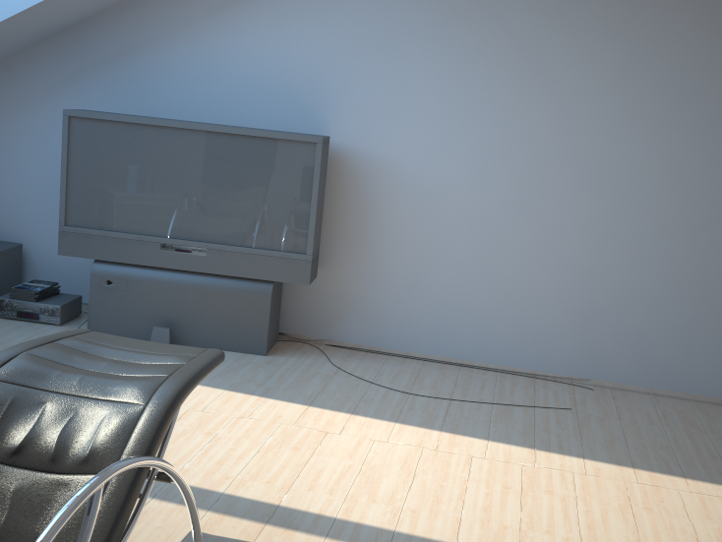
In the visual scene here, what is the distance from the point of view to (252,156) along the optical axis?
554 centimetres

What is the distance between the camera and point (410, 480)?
401 centimetres

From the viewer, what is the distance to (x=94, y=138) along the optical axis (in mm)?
5634

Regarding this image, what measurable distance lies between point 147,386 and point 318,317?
3274 millimetres

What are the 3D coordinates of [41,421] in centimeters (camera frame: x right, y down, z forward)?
(-100, 47, 274)

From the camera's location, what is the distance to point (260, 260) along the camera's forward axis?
5.64 m

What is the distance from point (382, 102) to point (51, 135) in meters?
2.40

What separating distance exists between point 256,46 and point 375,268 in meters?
1.69

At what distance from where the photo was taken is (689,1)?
5.30 metres

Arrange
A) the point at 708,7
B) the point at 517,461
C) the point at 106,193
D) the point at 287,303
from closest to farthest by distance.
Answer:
1. the point at 517,461
2. the point at 708,7
3. the point at 106,193
4. the point at 287,303

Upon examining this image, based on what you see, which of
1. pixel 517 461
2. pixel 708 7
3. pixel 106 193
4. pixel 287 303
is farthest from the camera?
pixel 287 303

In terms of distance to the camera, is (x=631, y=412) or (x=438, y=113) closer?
(x=631, y=412)

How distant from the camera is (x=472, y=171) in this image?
572 cm

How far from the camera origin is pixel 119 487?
2.54m

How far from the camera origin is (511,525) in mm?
3660

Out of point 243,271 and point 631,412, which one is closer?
point 631,412

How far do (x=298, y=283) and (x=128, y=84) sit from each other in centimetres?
189

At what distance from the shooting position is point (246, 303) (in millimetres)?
5671

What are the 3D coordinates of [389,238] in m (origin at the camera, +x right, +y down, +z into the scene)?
(0.19, -0.22, 5.90)

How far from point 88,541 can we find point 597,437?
331 centimetres

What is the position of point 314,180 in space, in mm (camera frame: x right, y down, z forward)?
(-295, -571, 5514)

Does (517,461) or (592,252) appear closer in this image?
(517,461)

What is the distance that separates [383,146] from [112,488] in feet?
12.1
